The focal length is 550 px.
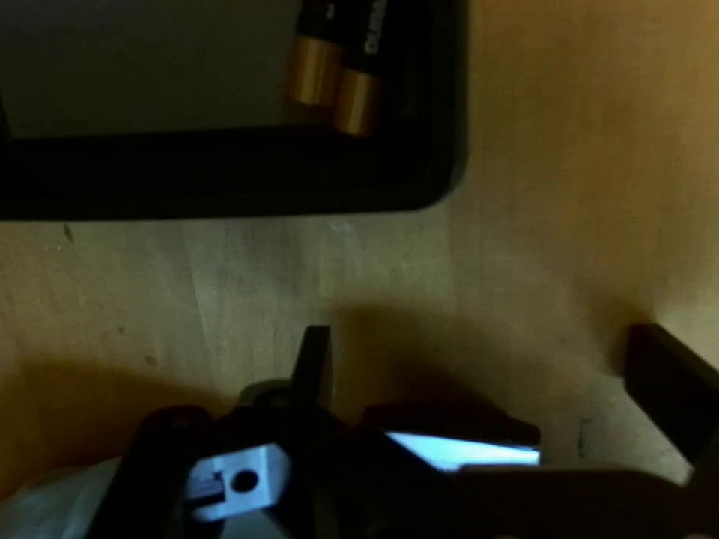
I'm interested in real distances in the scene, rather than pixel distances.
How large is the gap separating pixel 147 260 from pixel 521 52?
0.451 ft

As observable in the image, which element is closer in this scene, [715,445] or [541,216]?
[715,445]

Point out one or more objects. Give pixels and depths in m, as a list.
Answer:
- remote (472,452): 0.150 m

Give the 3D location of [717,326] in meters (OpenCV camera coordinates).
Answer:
(0.095, 0.015, 0.143)

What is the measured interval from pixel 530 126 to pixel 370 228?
5.3cm

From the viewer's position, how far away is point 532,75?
0.137 meters

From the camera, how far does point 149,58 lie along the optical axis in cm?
16.5

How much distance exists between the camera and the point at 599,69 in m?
0.133

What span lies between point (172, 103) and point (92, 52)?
0.030 metres

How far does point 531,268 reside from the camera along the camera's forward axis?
15.3 cm

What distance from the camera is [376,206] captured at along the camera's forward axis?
109 mm

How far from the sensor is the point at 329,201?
11.1 cm

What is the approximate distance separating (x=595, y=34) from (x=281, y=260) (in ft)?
0.355

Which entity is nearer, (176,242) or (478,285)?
(478,285)

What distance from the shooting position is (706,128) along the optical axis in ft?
0.425

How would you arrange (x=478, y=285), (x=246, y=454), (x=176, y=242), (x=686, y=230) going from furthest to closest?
1. (x=176, y=242)
2. (x=478, y=285)
3. (x=686, y=230)
4. (x=246, y=454)

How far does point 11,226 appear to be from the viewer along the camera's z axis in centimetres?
20.6

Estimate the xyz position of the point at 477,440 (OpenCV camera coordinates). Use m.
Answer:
(0.032, 0.047, 0.150)
